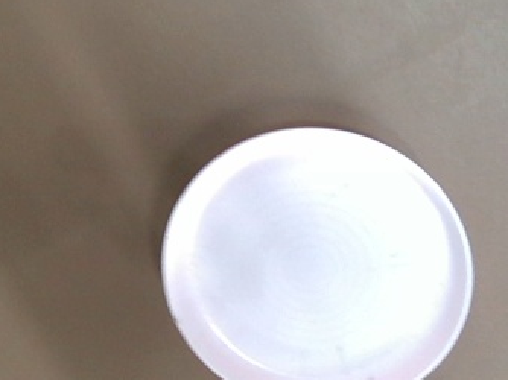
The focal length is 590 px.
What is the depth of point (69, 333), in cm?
44.3
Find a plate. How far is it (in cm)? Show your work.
Location: (317, 272)
Edge pixels: (161, 269), (472, 269)
Size in pixels = 472 − 161 = 311 px
Physical size ≈ 18.6 cm
Depth = focal length × physical size ÷ size in pixels = 590 × 18.6 ÷ 311 = 35.3 cm
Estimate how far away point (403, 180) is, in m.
0.337
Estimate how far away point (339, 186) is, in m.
0.352
